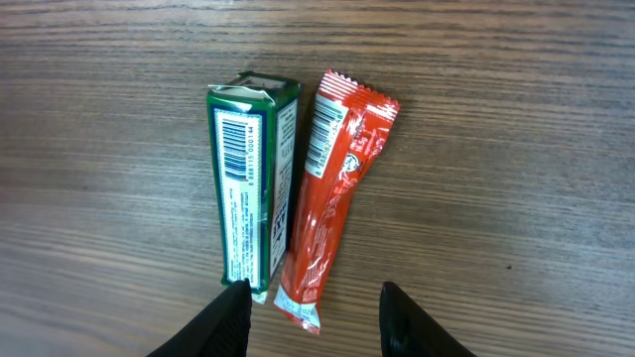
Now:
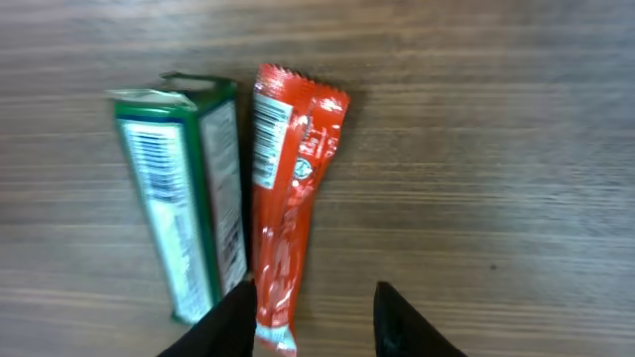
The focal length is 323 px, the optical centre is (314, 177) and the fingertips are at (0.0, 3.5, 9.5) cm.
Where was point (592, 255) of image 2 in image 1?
[602, 265]
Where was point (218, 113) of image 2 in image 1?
[286, 109]
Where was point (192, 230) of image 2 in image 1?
[254, 206]
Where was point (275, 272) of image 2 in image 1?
[312, 252]
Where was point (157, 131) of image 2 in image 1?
[241, 120]
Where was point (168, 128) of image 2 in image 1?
[250, 118]
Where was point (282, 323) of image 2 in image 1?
[310, 301]
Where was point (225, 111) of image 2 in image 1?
[291, 107]
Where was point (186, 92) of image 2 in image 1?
[264, 89]
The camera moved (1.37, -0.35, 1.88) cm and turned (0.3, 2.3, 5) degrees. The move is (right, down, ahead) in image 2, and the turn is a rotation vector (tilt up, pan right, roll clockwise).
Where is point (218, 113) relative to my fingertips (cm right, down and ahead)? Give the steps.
In image 1: (286, 109)
Lens distortion: small
With the camera's turn undone = (286, 109) rotated by (-0.3, -2.3, -5) degrees = (267, 114)
Shift in x = 267 - 218 = 49 px
Pixels from centre = 267 - 314 = -47 px
Depth = (focal length × move right - pixels from centre × move ahead) / shift = (323 × 1.37 - (-47) × 1.88) / 49 = (442.51 - (-88.36)) / 49 = 530.87 / 49 = 10.8 cm
Right of the camera = (x - centre x) × depth / focal length = (218 - 314) × 10.8 / 323 = -3.2 cm
Down from the camera = (y - centre y) × depth / focal length = (113 - 177) × 10.8 / 323 = -2.1 cm
Offset = (right, down, depth) - fingertips = (-3.2, -2.1, 10.8) - (0.0, 3.5, 9.5) = (-3.2, -5.6, 1.3) cm
If I closed now, would that point be between the fingertips? no
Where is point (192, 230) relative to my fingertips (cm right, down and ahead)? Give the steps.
In image 1: (254, 206)
Lens distortion: small
With the camera's turn undone = (254, 206) rotated by (-0.3, -2.3, -5) degrees = (243, 214)
Shift in x = 243 - 192 = 51 px
Pixels from centre = 243 - 314 = -71 px
Depth = (focal length × move right - pixels from centre × move ahead) / shift = (323 × 1.37 - (-71) × 1.88) / 51 = (442.51 - (-133.48)) / 51 = 575.99 / 51 = 11.3 cm
Right of the camera = (x - centre x) × depth / focal length = (192 - 314) × 11.3 / 323 = -4.3 cm
Down from the camera = (y - centre y) × depth / focal length = (230 - 177) × 11.3 / 323 = 1.9 cm
Offset = (right, down, depth) - fingertips = (-4.3, 1.9, 11.3) - (0.0, 3.5, 9.5) = (-4.3, -1.6, 1.8) cm
If I closed now, would that point be between the fingertips? no
